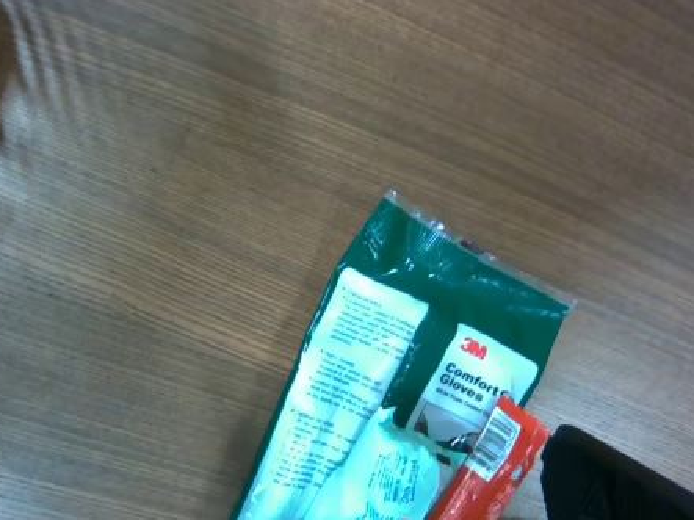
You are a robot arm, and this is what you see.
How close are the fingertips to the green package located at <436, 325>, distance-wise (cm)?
Around 19.6cm
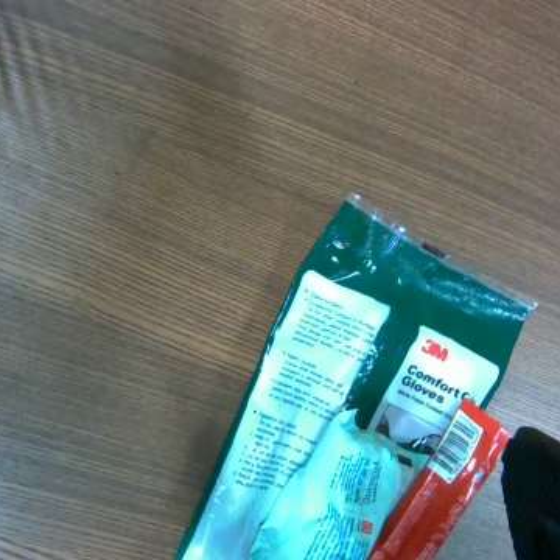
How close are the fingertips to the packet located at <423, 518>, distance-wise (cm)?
Around 18.3cm
